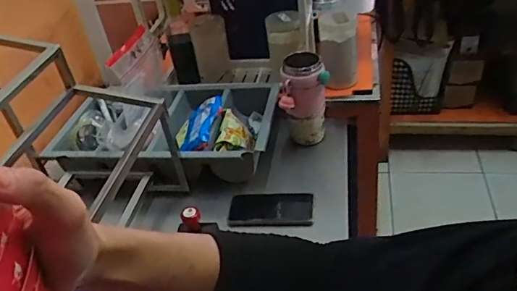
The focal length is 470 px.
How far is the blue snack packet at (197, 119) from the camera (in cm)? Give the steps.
Edge pixels: (214, 95), (191, 151)
Real span ≈ 13.2 cm
Span in pixels = √((214 − 191)² + (151 − 95)²) = 61 px
Distance from the camera = focal length × real span / span in pixels = 470 × 13.2 / 61 = 101.7 cm
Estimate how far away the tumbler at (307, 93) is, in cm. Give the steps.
Edge pixels: (306, 51), (300, 144)
Real span ≈ 20.5 cm
Span in pixels = √((306 − 300)² + (144 − 51)²) = 93 px
Distance from the camera = focal length × real span / span in pixels = 470 × 20.5 / 93 = 103.6 cm
